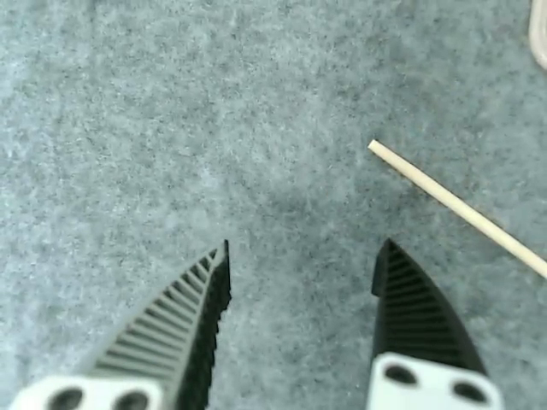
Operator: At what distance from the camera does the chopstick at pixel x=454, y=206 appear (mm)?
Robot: About 152 millimetres from the camera.
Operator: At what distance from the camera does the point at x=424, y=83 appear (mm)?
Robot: About 152 millimetres from the camera.
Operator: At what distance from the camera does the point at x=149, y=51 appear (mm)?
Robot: About 147 millimetres from the camera.
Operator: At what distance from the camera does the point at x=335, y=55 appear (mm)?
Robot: About 150 millimetres from the camera.
